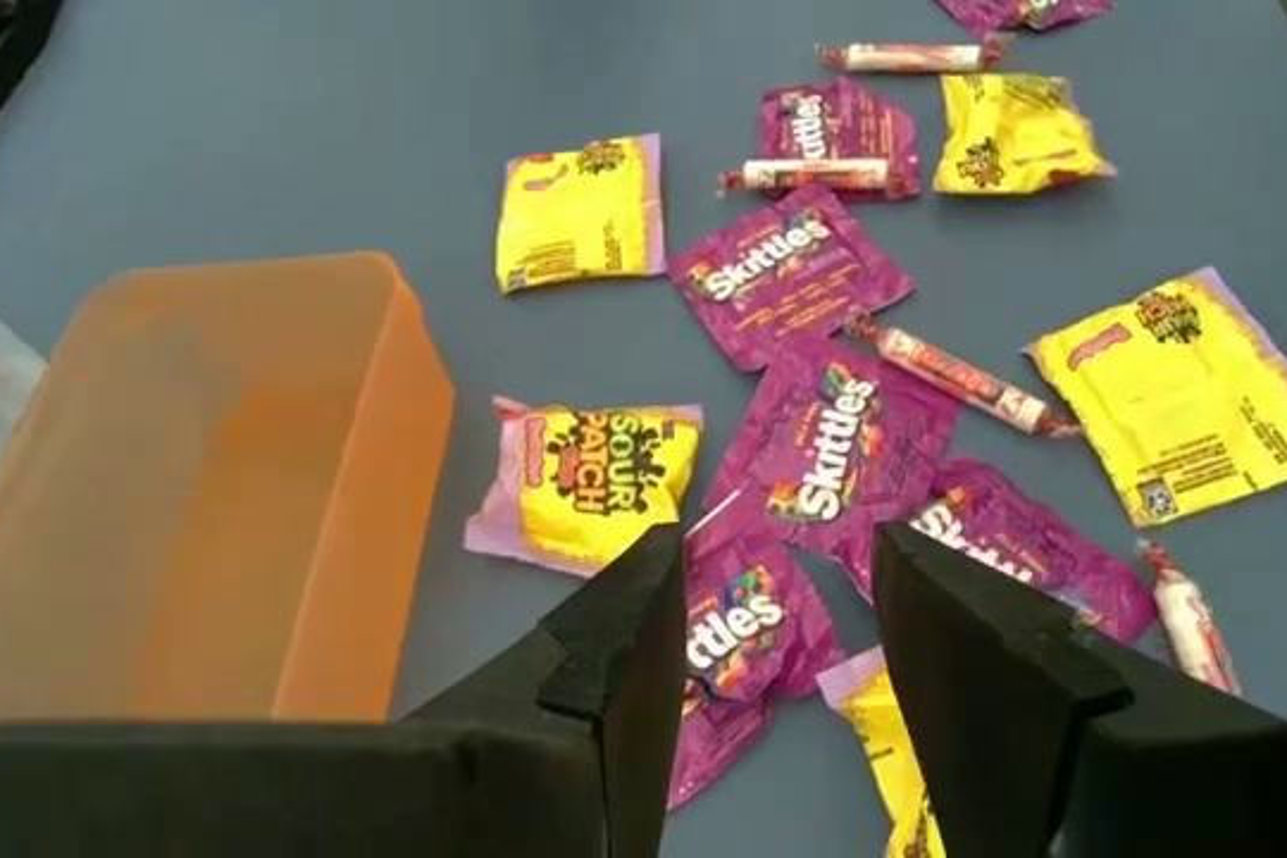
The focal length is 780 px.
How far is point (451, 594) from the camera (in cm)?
27.6
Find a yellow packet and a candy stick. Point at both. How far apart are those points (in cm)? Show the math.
Yellow packet: at (1209, 420), depth: about 26.1 cm
Candy stick: at (954, 377), depth: about 28.1 cm
Offset across the image: about 8.3 cm
Depth offset = 28.1 - 26.1 = 2.0 cm
Straight-line distance = sqrt(offset across the image^2 + depth offset^2) = sqrt(8.3^2 + 2.0^2) = 8.5 cm
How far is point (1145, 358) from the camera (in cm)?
27.3
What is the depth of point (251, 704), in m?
0.264
